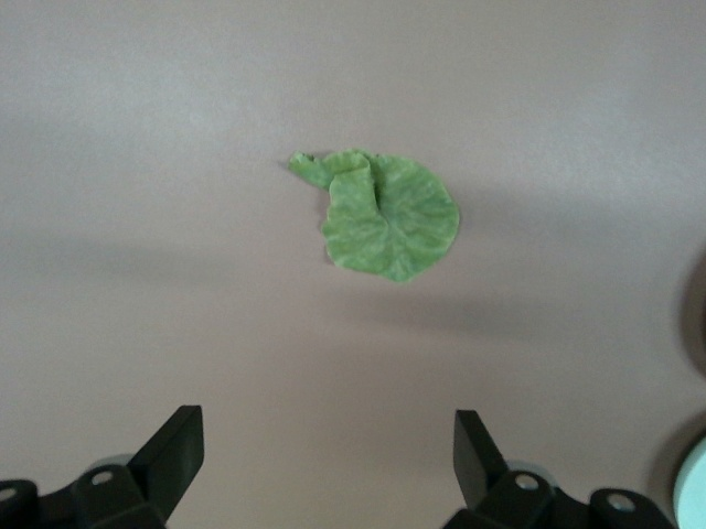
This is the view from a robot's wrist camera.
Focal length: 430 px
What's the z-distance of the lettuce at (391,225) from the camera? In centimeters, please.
36.9
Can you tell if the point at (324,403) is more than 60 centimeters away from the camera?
no
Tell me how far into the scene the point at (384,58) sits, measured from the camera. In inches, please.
13.3
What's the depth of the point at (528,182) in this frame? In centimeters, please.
36.6
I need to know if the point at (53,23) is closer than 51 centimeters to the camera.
yes
